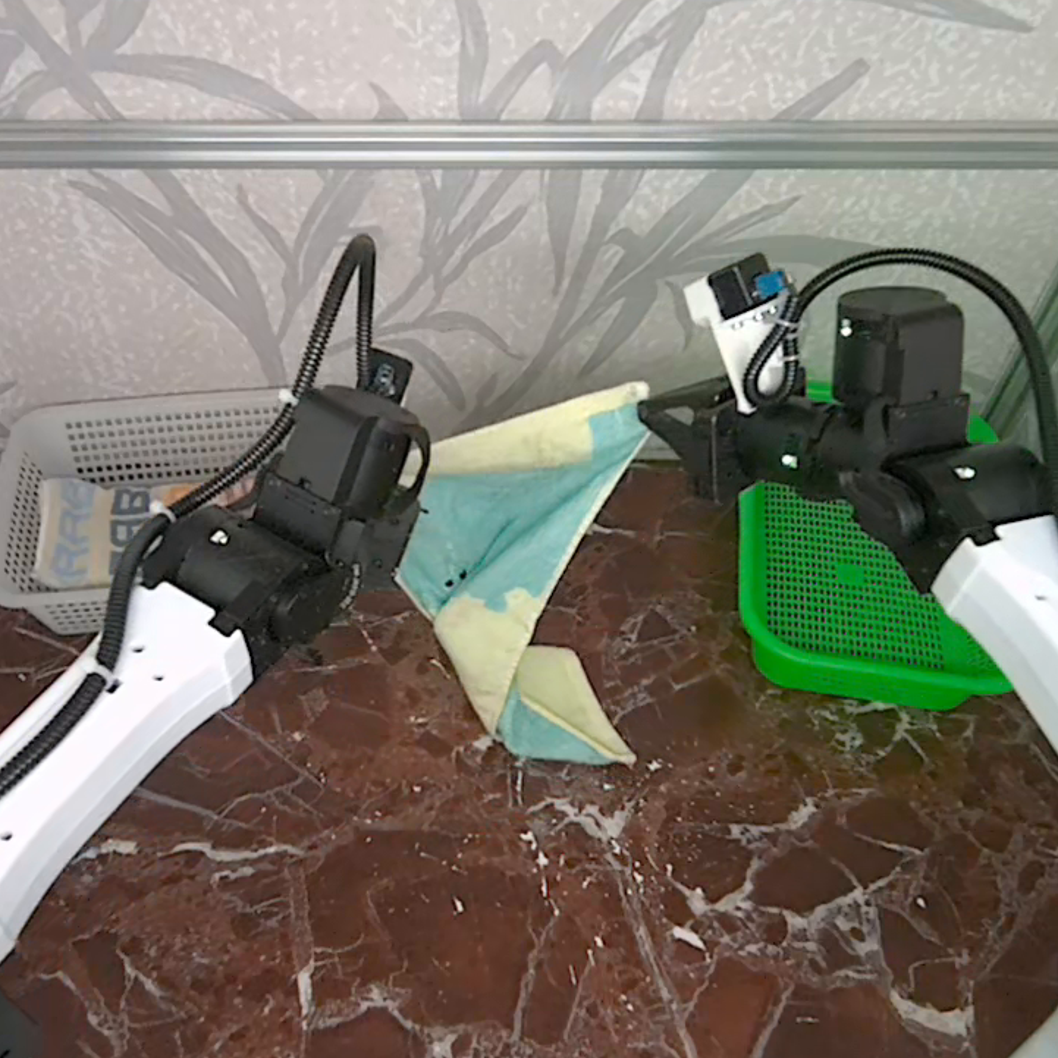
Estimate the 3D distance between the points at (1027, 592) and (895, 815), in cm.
50.7
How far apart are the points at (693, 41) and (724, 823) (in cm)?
68.0
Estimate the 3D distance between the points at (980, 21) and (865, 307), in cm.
49.7
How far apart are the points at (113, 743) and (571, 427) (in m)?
0.430
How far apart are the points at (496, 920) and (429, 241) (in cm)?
64.5
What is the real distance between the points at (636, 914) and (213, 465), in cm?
64.4
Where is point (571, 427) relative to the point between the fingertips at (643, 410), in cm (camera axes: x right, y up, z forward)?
-5.2, -1.3, 0.0
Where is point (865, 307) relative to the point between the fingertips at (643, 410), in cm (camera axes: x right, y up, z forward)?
8.5, 3.2, -18.5
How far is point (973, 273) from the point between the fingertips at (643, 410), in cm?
23.1
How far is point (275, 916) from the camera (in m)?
0.899
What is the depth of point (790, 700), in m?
1.036
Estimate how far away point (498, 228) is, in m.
1.062
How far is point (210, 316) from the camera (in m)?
1.136
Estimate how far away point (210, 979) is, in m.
0.868
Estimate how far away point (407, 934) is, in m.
0.898
